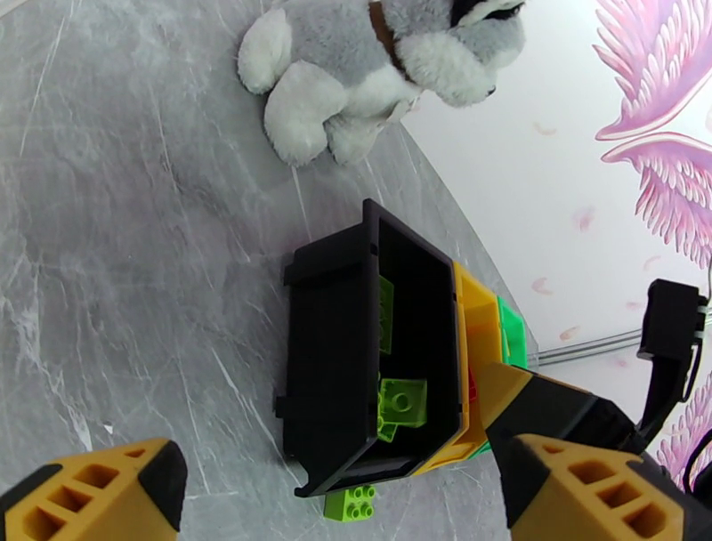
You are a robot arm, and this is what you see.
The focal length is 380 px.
Query: Please tell me the depth of the table at (133, 267) as seen from the camera.
(A) 3in
(B) 4in
(C) 7in
(D) 12in
Result: C
Query: Depth estimate for the spot at (515, 512), please.
(A) 3in
(B) 5in
Result: A
Query: Compare the spot at (578, 121) with the spot at (151, 191): which one is closer to the camera?
(A) the spot at (578, 121)
(B) the spot at (151, 191)
Result: B
